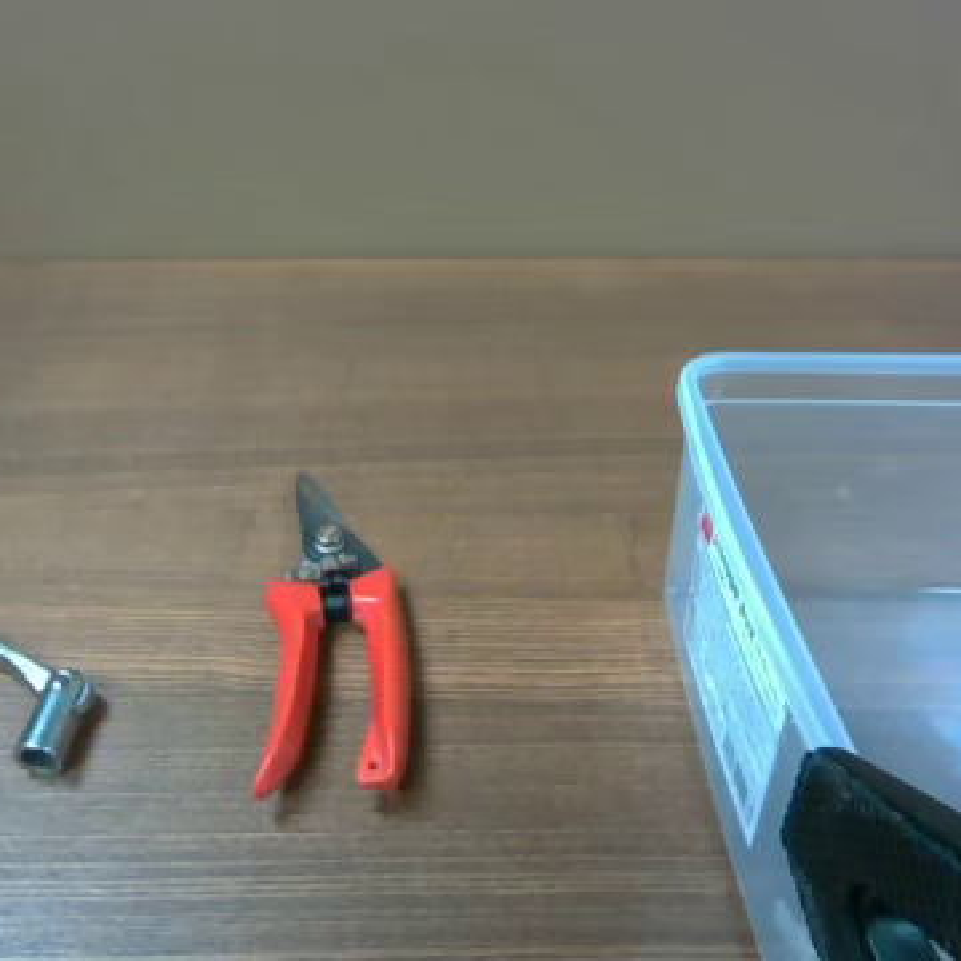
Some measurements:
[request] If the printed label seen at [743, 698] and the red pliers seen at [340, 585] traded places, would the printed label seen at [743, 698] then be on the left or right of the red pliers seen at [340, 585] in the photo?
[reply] left
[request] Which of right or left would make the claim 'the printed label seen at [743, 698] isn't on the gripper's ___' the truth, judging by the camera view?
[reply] left
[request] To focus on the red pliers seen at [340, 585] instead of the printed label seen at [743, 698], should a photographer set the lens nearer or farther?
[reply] farther
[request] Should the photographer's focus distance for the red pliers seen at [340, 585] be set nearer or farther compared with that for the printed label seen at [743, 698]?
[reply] farther
